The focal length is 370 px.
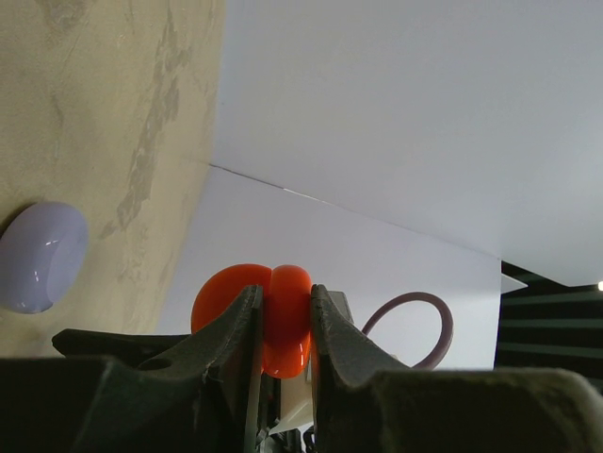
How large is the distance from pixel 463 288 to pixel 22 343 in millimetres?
1085

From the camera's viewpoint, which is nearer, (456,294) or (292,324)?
(292,324)

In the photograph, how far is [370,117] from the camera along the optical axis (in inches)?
25.59

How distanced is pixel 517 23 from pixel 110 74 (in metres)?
0.464

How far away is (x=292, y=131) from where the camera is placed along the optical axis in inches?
29.04

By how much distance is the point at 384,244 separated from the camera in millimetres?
1039

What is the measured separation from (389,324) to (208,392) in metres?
0.976

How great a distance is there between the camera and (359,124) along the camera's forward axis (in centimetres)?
67.3

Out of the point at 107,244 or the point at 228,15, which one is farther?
the point at 228,15

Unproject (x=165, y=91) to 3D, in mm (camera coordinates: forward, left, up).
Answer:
(308, 119, 117)

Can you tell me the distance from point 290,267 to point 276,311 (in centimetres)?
2.3

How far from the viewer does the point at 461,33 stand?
463 millimetres

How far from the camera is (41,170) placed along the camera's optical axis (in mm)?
157

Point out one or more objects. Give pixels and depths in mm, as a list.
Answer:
- open red charging case (273, 316): 138 mm

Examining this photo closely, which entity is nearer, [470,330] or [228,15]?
[228,15]

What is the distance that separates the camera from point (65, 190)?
0.604ft

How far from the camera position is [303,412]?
0.194 metres

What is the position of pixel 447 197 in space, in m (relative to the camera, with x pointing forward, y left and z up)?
(0.857, -0.330, 0.075)
